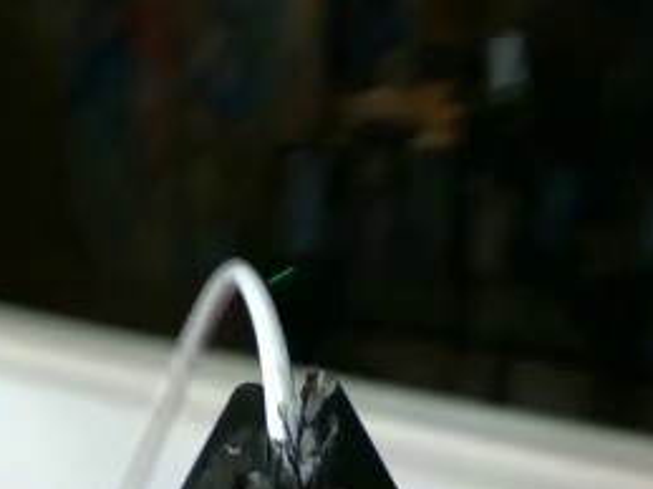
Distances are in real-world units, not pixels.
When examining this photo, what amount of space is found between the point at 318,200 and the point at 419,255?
0.284ft

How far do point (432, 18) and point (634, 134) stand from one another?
0.152m

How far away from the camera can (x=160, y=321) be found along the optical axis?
71.6cm

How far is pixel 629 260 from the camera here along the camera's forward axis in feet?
1.879

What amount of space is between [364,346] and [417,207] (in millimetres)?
124

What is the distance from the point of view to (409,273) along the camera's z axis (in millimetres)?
626

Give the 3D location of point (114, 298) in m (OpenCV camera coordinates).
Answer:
(-0.189, 0.048, 0.726)

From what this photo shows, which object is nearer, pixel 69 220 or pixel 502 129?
pixel 502 129

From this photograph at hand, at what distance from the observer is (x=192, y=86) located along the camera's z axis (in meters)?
0.633

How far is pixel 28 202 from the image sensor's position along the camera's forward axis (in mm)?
723

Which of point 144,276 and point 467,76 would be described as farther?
point 144,276

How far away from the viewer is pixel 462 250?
60.7 cm

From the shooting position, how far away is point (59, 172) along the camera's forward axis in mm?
702

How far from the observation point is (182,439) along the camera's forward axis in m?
0.642

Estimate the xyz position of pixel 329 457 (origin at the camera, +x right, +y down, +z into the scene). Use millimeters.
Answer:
(0, 20, 80)

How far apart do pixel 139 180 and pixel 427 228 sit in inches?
9.57

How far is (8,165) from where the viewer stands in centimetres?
71.8

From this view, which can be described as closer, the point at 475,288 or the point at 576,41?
the point at 576,41

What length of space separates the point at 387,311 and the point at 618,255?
172 millimetres

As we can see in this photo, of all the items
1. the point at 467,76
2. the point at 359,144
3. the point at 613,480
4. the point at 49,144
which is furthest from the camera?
the point at 49,144

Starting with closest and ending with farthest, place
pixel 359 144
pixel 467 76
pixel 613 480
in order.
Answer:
pixel 613 480 → pixel 467 76 → pixel 359 144

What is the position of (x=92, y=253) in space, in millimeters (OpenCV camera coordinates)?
(-208, 7, 717)

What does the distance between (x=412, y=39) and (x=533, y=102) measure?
0.093 metres
